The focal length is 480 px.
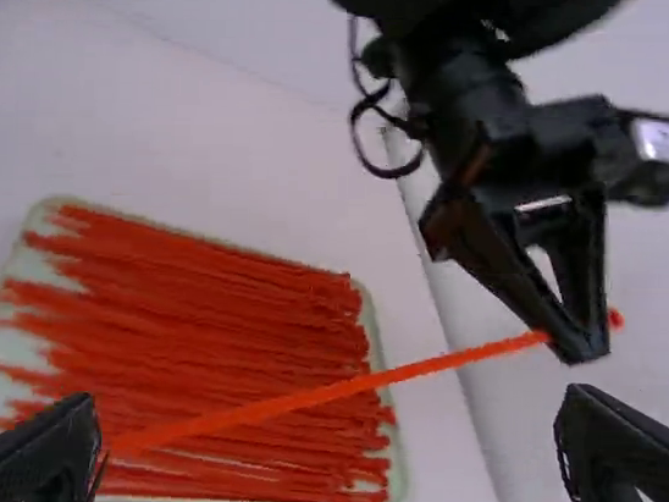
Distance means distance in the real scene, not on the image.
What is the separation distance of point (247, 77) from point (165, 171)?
1.037ft

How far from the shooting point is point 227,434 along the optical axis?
0.390 metres

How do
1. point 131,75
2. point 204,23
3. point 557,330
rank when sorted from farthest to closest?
point 204,23
point 131,75
point 557,330

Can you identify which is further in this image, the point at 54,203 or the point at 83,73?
the point at 83,73

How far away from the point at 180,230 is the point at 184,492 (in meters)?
0.257

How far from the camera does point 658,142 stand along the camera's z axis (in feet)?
0.743

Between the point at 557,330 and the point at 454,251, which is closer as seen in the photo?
the point at 557,330

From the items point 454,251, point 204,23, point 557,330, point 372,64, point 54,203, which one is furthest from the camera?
point 204,23

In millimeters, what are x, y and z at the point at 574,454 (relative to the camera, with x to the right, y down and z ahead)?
(46, 39, 92)

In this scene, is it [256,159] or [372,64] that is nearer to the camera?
[372,64]

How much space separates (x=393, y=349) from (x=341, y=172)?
0.312 metres

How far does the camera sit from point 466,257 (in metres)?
0.233

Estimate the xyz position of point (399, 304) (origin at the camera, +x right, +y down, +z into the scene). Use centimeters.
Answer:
(8.5, 7.0, 63.2)

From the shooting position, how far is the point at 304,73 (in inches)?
32.32

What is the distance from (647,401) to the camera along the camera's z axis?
0.434 metres

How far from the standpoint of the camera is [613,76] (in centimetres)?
55.1

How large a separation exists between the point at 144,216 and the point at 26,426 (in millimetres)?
446

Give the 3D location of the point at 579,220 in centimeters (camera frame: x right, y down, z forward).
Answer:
(11.2, -1.4, 21.9)

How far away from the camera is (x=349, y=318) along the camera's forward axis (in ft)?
1.810

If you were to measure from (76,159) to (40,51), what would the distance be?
183 mm

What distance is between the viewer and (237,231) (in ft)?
1.819

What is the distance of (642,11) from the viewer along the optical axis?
540 mm

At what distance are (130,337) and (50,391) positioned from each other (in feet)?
0.233
